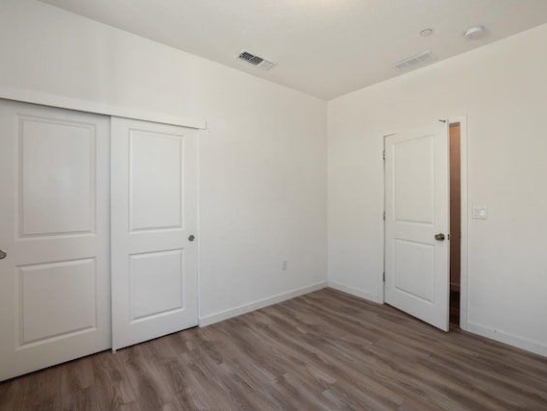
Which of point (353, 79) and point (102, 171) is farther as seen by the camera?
point (353, 79)

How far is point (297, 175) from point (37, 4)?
9.78 feet

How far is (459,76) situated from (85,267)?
4.06m

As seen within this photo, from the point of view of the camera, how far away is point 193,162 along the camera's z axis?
9.59 ft

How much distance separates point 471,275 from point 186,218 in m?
3.00

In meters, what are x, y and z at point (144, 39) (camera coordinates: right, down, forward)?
(-1.22, -1.57, 2.62)

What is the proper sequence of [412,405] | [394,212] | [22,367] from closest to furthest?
[412,405] → [22,367] → [394,212]

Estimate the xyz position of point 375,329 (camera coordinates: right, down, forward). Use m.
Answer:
(1.08, 1.31, 2.87)

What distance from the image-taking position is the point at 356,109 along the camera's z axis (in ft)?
12.6

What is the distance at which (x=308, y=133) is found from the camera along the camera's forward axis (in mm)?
3984

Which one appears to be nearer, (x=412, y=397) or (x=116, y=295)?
(x=412, y=397)

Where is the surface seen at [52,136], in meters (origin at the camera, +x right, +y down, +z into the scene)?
(-1.79, -0.56, 2.24)

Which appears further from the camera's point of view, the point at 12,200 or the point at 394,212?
the point at 394,212

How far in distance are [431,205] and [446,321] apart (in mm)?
1209

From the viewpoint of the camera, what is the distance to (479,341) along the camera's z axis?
8.49 ft

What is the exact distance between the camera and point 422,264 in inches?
121

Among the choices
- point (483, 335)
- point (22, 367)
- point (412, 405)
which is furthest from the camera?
point (483, 335)

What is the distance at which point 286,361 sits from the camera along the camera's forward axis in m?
2.33

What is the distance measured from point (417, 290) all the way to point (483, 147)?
1.66 meters

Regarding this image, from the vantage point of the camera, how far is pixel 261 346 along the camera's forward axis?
258 centimetres

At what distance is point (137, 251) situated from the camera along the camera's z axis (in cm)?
262

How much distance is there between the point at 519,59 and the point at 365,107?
5.25 ft

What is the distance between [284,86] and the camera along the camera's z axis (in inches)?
145
